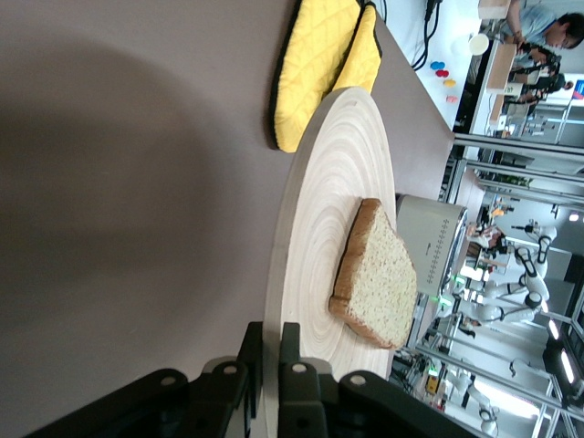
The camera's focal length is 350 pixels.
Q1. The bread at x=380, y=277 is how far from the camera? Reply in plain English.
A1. The scene depth at the bread at x=380, y=277 is 296 mm.

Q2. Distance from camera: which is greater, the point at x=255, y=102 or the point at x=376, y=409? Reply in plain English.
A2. Between the point at x=255, y=102 and the point at x=376, y=409, the greater distance from the camera belongs to the point at x=255, y=102.

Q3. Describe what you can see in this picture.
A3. The picture is turned sideways and shows a plain tabletop with a slice of food on a round wooden board, next to something yellow and padded. Black gripper fingers reach in to the edge of the board. Behind the table is a lab-like room with white robot arms, metal frames, bright lights and a person.

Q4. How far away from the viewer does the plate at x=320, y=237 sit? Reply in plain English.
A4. From the lens, the plate at x=320, y=237 is about 239 mm away.

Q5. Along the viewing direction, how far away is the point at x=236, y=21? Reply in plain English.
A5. The distance between the lens and the point at x=236, y=21 is 339 mm.

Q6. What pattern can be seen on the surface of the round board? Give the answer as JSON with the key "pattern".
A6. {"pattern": "curved wood grain rings"}

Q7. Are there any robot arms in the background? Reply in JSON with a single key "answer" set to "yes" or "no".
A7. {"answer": "yes"}

